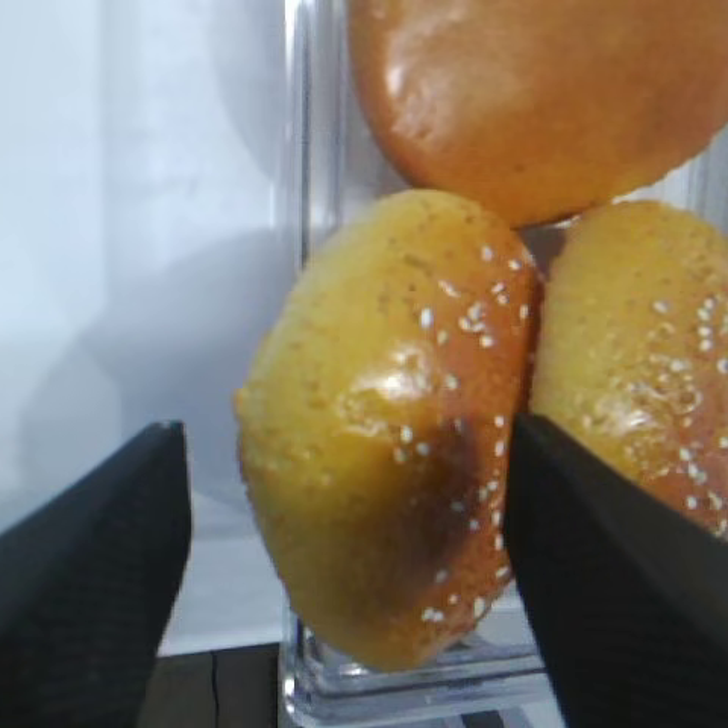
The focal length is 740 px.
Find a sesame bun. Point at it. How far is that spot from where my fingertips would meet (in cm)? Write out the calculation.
Where the fingertips would meet: at (347, 503), depth ≈ 12.1 cm
Sesame bun: at (385, 426), depth ≈ 11.8 cm
Forward = object depth - fingertip depth = 11.8 - 12.1 = -0.3 cm
Right of the fingertips ≈ 0.6 cm
Down from the fingertips ≈ -1.3 cm
Straight-line distance = √(forward² + right² + down²) = √((-0.3)² + 0.6² + (-1.3)²) = 1.5 cm
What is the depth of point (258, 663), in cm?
20.1
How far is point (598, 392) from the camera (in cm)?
13.2
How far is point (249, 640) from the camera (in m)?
0.201
